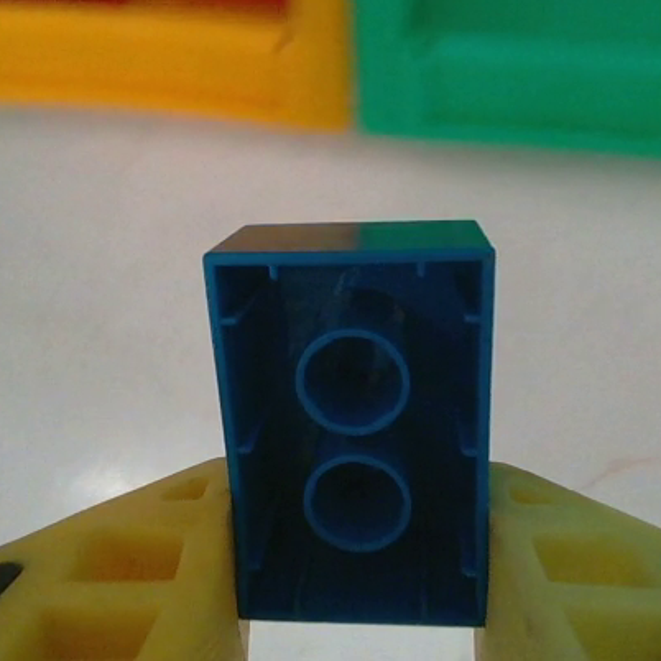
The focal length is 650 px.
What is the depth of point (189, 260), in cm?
19.4
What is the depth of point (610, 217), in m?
0.18
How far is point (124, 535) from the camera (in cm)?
7.1
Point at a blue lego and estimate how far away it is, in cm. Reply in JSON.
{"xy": [351, 328], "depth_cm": 7.0}
